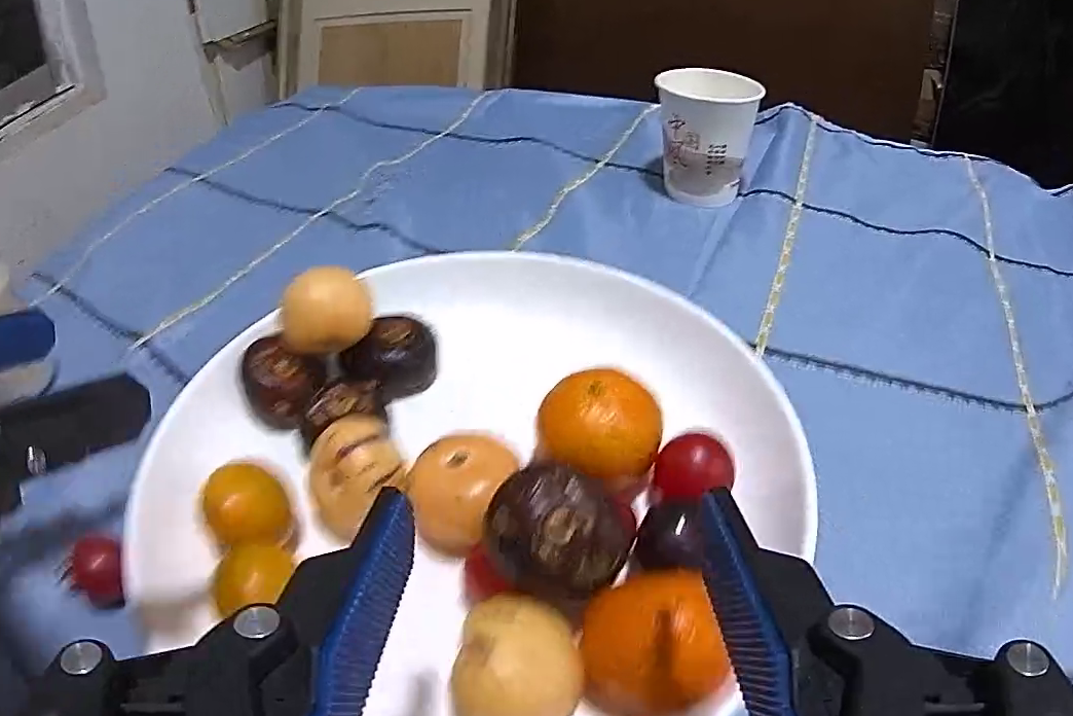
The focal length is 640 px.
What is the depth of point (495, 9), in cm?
117.1
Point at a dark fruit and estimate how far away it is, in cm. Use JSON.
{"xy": [397, 356], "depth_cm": 26.6}
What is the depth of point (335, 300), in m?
0.248
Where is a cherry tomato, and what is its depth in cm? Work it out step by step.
Location: (694, 463)
Opposite edges: (654, 467), (733, 467)
Size in pixels = 733 - 654 = 79 px
True size ≈ 2.8 cm
Distance = focal length · true size / size in pixels = 640 · 2.8 / 79 = 22.7 cm
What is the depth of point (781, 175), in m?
0.452
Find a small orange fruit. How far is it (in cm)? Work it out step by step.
Location: (596, 421)
Opposite edges: (545, 398), (658, 445)
Size in pixels = √((658 - 545)² + (445 - 398)²) = 122 px
True size ≈ 4.4 cm
Distance = focal length · true size / size in pixels = 640 · 4.4 / 122 = 23.1 cm
